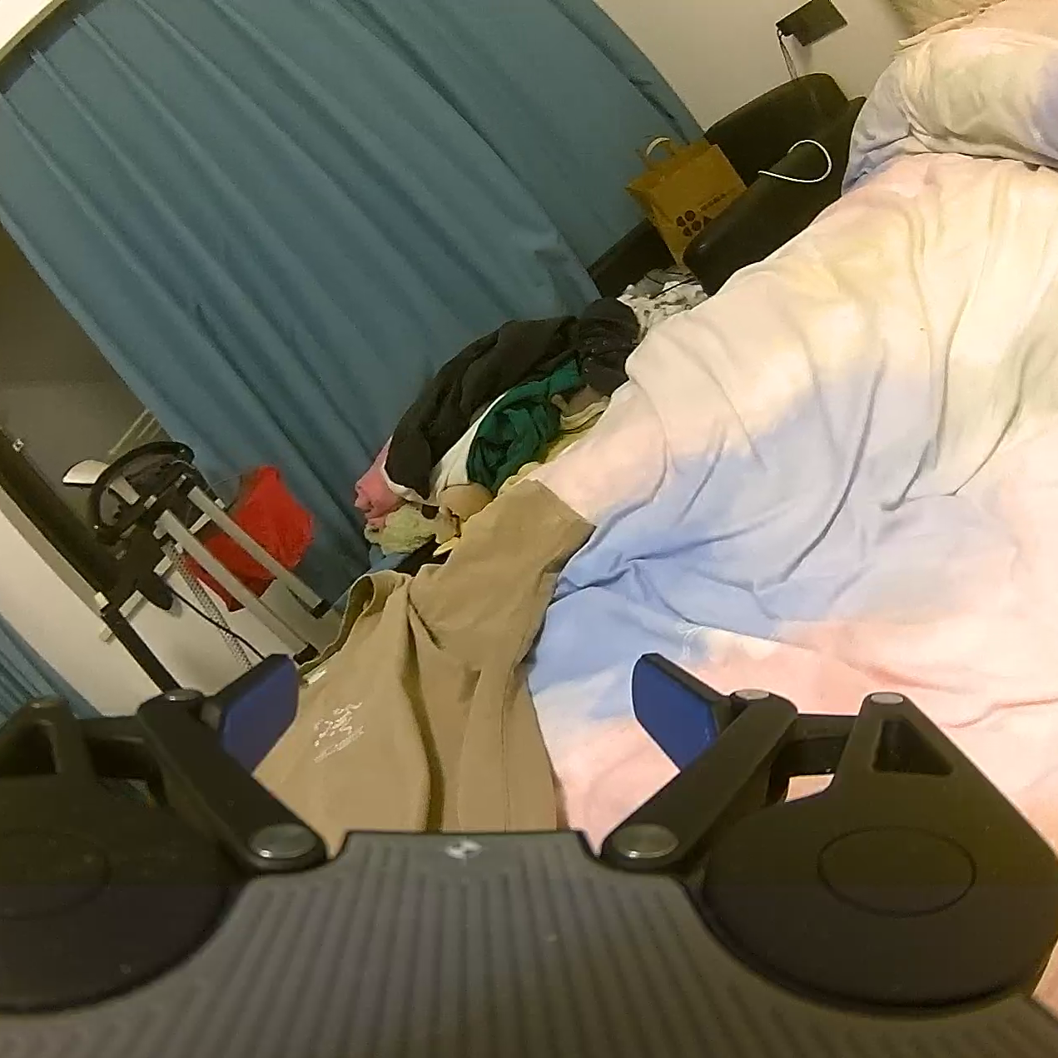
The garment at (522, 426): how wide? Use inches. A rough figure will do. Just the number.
5

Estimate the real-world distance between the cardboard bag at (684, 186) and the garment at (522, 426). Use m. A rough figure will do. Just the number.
0.76

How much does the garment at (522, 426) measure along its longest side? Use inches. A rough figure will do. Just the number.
13

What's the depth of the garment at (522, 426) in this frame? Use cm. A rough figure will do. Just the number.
117

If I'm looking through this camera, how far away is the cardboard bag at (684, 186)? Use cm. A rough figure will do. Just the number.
127

